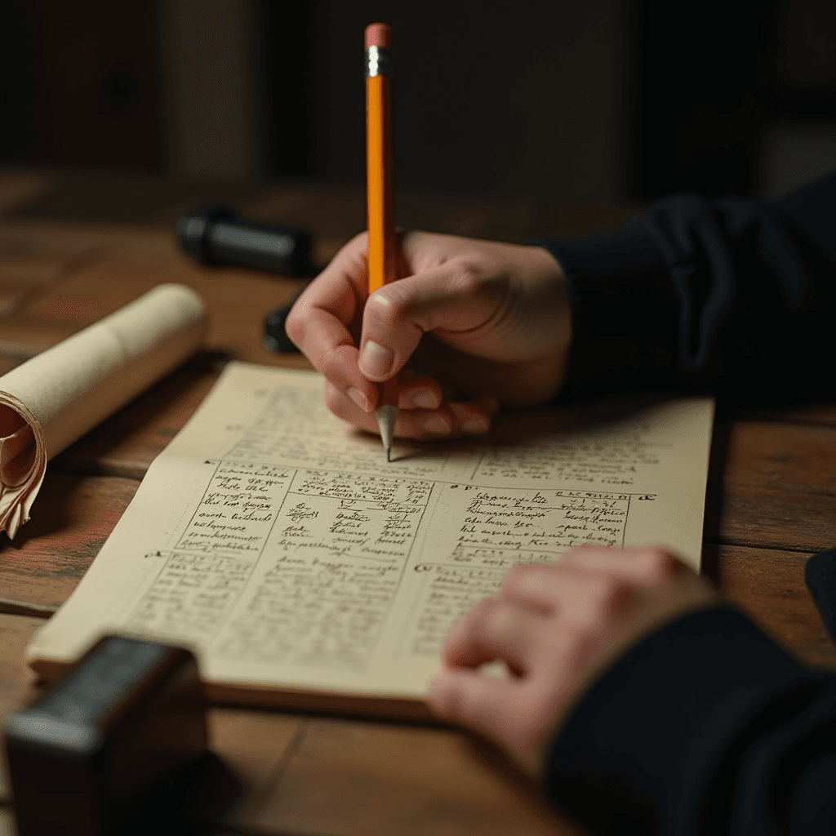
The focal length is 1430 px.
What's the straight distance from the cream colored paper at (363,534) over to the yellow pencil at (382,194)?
5.8 inches
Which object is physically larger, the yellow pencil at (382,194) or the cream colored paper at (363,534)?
The cream colored paper
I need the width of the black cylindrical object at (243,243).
0.9 inches
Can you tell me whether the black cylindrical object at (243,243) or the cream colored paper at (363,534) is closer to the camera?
The cream colored paper
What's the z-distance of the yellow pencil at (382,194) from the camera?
22.8 inches
